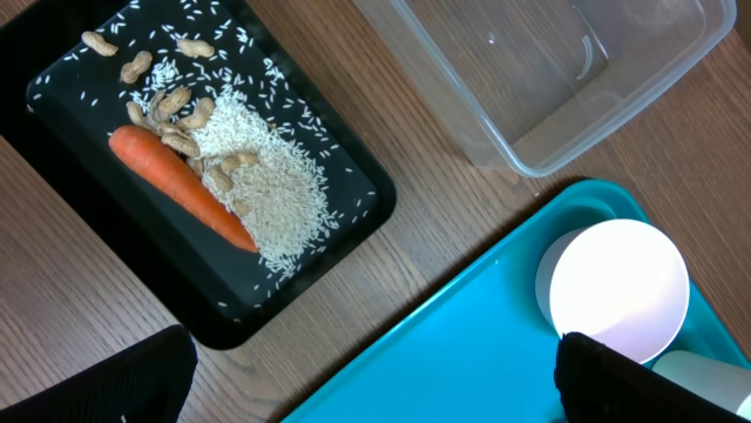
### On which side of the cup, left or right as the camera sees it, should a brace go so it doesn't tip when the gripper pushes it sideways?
Right

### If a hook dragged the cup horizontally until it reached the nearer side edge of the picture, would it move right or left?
Right

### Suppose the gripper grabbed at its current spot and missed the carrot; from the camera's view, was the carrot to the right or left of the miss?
Left

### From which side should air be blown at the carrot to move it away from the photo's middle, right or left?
Right

